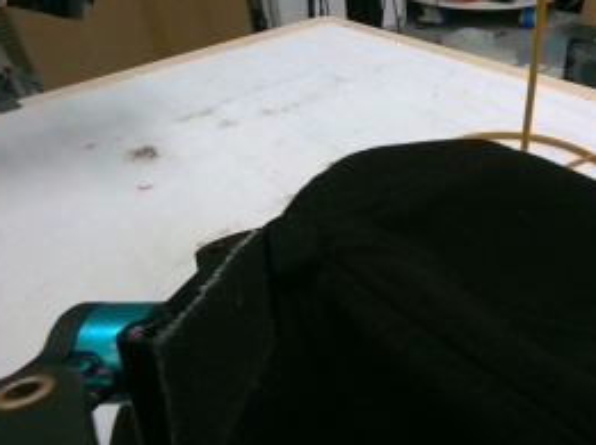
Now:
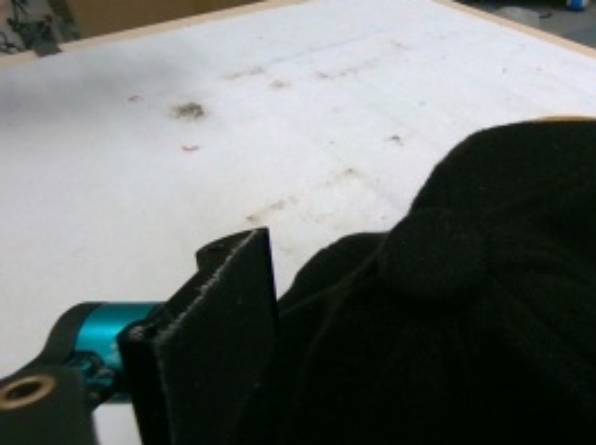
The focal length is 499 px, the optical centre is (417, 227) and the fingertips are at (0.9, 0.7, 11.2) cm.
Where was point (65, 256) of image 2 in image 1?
[32, 291]
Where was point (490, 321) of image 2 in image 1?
[326, 288]
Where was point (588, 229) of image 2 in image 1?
[427, 224]
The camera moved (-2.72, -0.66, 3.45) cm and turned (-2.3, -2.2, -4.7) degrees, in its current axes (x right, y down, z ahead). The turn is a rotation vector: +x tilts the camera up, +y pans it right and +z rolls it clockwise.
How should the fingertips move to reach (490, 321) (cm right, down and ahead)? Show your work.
Match in image 1: (326, 288)
Lens distortion: small
Corrected for the turn = (326, 288) rotated by (2.3, 2.2, 4.7) degrees = (342, 261)
Parallax in x = 342 − 490 = -148 px
Pixels from centre = 342 − 417 = -75 px
Depth = (focal length × move right − pixels from centre × move ahead) ÷ parallax = (499 × (-2.72) − (-75) × 3.45) ÷ (-148) = (-1357.28 − (-258.75)) ÷ (-148) = -1098.53 ÷ (-148) = 7.4 cm
Right of the camera = (x − centre x) × depth ÷ focal length = (490 − 417) × 7.4 ÷ 499 = 1.1 cm
Down from the camera = (y − centre y) × depth ÷ focal length = (321 − 227) × 7.4 ÷ 499 = 1.4 cm
Offset = (right, down, depth) − fingertips = (1.1, 1.4, 7.4) − (0.9, 0.7, 11.2) = (0.2, 0.7, -3.8) cm
Between the fingers? maybe
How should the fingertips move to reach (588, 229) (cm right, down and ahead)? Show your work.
Match in image 1: (427, 224)
Lens distortion: small
Corrected for the turn = (427, 224) rotated by (2.3, 2.2, 4.7) degrees = (447, 206)
Parallax in x = 447 − 588 = -141 px
Pixels from centre = 447 − 417 = 30 px
Depth = (focal length × move right − pixels from centre × move ahead) ÷ parallax = (499 × (-2.72) − 30 × 3.45) ÷ (-141) = (-1357.28 − 103.5) ÷ (-141) = -1460.78 ÷ (-141) = 10.4 cm
Right of the camera = (x − centre x) × depth ÷ focal length = (588 − 417) × 10.4 ÷ 499 = 3.6 cm
Down from the camera = (y − centre y) × depth ÷ focal length = (229 − 227) × 10.4 ÷ 499 = 0.0 cm
Offset = (right, down, depth) − fingertips = (3.6, 0.0, 10.4) − (0.9, 0.7, 11.2) = (2.7, -0.7, -0.8) cm
Between the fingers? maybe
